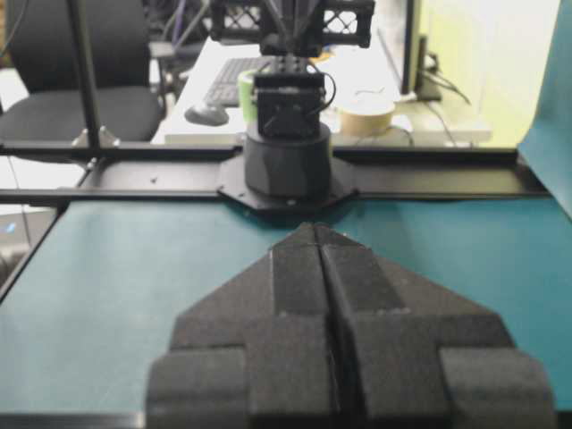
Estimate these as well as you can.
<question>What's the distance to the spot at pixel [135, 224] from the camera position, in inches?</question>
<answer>27</answer>
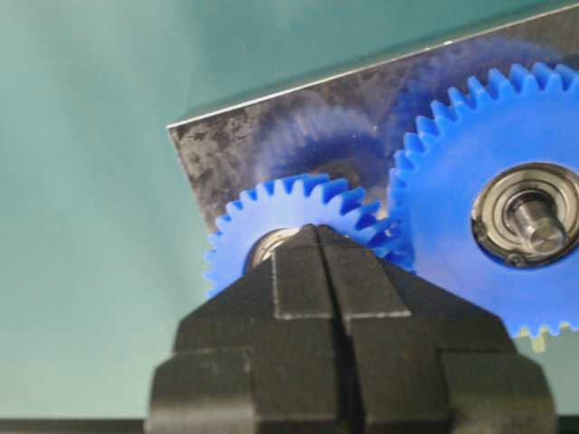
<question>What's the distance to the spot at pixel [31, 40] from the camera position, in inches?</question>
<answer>8</answer>
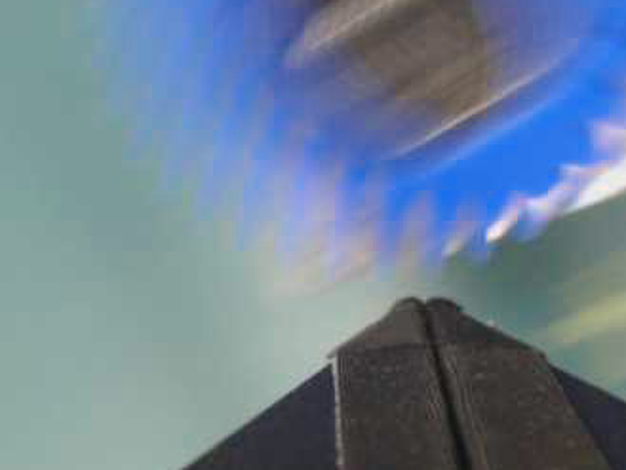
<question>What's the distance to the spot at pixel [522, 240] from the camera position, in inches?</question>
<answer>10</answer>
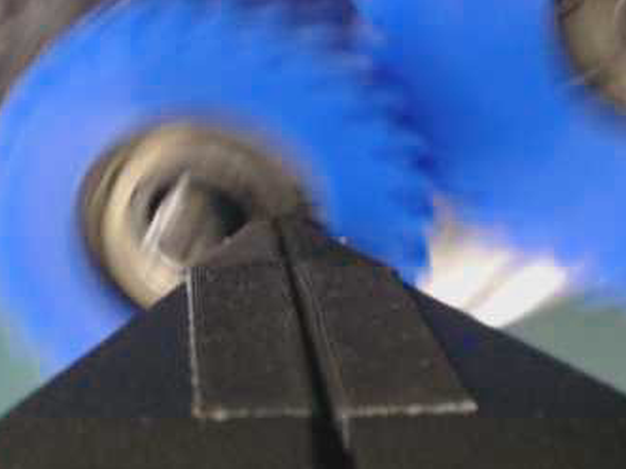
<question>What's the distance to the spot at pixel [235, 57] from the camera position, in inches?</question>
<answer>6</answer>
